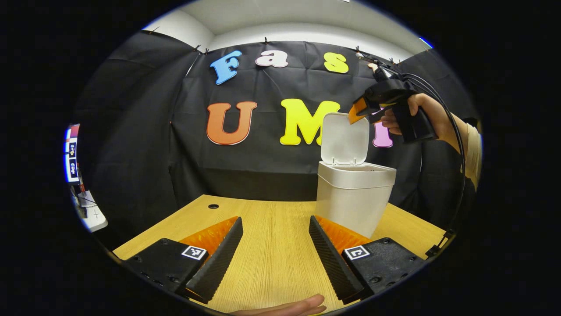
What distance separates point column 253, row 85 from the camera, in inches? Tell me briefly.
27.1 inches or so.
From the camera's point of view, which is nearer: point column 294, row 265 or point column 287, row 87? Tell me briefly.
The nearer one is point column 294, row 265.
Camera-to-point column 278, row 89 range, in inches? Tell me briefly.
I'd say 27.2 inches.
